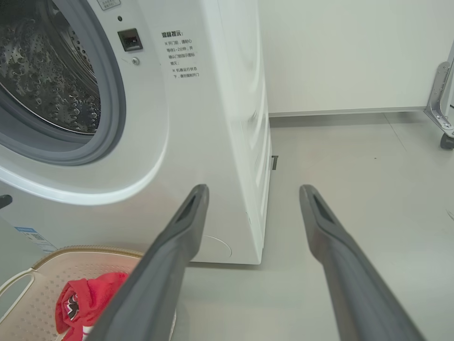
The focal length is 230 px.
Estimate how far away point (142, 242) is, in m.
0.50
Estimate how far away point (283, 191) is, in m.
0.72
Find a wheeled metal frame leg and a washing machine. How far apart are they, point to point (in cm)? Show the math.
Wheeled metal frame leg: at (451, 136), depth: about 71.6 cm
Washing machine: at (39, 121), depth: about 43.7 cm
Offset across the image: about 106.1 cm
Depth offset = 71.6 - 43.7 = 27.9 cm
Distance = sqrt(offset across the image^2 + depth offset^2) = sqrt(106.1^2 + 27.9^2) = 109.7 cm
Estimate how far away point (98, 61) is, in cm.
27.2
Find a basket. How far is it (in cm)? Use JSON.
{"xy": [77, 262], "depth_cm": 47.4}
